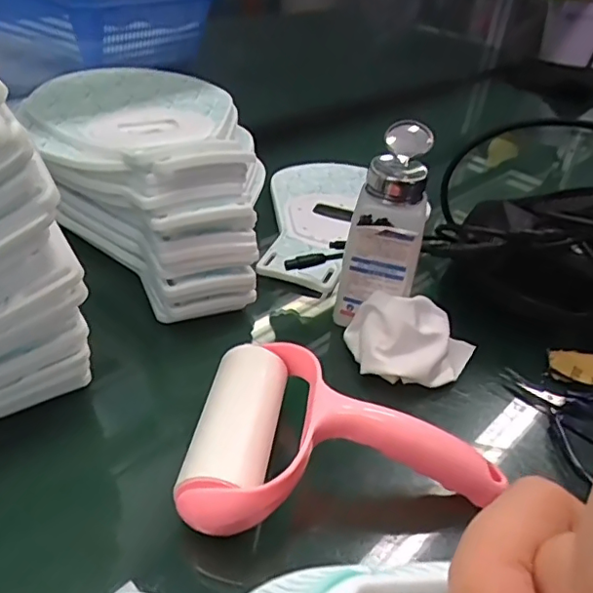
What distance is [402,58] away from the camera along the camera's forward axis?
3.878 feet

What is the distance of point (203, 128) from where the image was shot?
473 millimetres

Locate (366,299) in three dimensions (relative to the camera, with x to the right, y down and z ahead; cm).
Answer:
(5.1, 0.3, 41.3)

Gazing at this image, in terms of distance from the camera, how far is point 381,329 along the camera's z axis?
15.33 inches

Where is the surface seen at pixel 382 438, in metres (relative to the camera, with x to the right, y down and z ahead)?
(0.046, 0.076, 0.301)

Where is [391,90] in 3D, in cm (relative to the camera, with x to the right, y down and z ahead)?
(22.7, -49.3, 134.3)

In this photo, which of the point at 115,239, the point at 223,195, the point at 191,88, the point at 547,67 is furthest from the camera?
the point at 547,67

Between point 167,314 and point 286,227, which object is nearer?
point 167,314

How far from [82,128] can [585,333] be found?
424mm

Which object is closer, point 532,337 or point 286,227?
point 532,337

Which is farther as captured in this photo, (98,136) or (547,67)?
(547,67)

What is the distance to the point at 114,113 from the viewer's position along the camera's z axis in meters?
0.480

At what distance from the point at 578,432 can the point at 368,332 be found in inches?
6.04

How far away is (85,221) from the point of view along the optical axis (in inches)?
18.65

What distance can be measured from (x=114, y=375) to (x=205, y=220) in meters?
0.241

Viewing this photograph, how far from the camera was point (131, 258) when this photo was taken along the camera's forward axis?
1.502 ft

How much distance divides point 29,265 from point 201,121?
25.0cm

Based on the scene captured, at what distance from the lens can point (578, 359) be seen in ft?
1.386

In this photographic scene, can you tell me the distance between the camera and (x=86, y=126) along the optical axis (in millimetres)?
449

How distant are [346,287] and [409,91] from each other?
3.429ft

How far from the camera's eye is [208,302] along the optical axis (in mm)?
418

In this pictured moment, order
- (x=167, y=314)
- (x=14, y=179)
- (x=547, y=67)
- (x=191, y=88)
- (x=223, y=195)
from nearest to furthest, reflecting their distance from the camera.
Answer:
1. (x=14, y=179)
2. (x=223, y=195)
3. (x=167, y=314)
4. (x=191, y=88)
5. (x=547, y=67)

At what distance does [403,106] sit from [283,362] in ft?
3.956
